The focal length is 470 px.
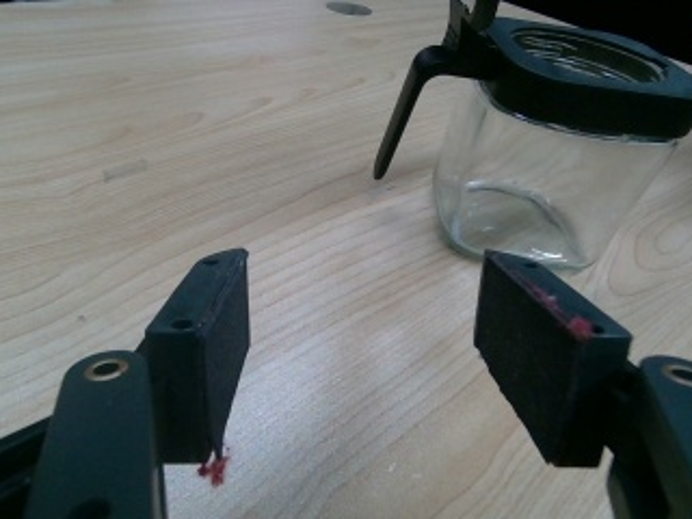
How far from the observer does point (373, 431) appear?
14.2 centimetres

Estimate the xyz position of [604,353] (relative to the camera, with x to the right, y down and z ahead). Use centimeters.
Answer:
(3.8, 1.4, 7.0)

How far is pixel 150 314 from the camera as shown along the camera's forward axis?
0.523ft

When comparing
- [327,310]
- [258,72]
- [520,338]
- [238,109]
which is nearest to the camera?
[520,338]

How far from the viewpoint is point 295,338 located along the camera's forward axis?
0.534 ft

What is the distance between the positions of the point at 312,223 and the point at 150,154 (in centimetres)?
9.4

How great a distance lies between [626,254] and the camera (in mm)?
232

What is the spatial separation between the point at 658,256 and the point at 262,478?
21.5cm

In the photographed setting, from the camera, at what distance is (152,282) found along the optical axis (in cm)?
17.1

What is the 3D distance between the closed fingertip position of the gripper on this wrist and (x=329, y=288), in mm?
70

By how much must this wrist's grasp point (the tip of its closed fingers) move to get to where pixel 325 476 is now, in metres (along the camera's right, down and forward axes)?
(-0.009, 0.052, 0.015)

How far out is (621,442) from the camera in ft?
0.22

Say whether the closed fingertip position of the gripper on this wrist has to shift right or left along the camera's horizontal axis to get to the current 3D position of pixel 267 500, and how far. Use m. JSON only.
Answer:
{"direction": "left", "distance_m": 0.024}

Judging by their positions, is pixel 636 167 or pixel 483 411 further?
pixel 636 167

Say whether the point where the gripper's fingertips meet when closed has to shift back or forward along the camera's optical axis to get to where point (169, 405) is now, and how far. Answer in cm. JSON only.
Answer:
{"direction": "back", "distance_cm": 4.4}

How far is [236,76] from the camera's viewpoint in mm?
319

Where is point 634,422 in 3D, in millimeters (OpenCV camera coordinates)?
(39, 22, 65)

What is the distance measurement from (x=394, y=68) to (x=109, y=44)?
0.22 metres

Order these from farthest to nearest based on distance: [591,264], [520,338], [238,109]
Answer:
[238,109] > [591,264] > [520,338]

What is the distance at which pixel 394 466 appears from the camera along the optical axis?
135mm

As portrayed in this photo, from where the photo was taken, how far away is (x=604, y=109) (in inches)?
6.28

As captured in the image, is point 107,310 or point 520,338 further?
point 107,310

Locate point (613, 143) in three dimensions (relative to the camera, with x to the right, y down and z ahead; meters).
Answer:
(0.094, -0.041, 0.172)

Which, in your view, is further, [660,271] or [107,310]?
[660,271]

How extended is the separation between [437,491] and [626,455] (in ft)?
0.25

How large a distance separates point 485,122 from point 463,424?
0.11m

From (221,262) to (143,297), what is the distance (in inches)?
3.42
